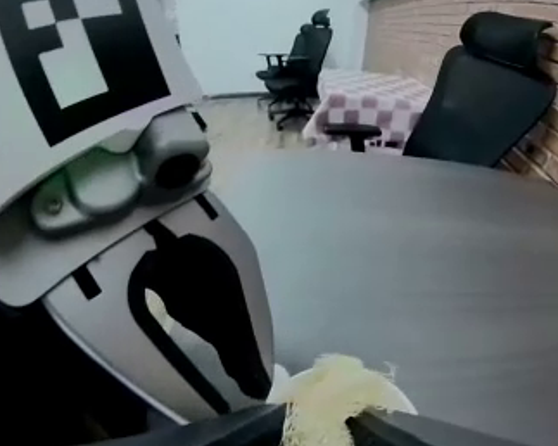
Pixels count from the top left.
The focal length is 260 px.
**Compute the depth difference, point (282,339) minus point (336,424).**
17.2 cm

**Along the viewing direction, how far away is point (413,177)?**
48.9 cm

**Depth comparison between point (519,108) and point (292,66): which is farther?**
Point (292,66)

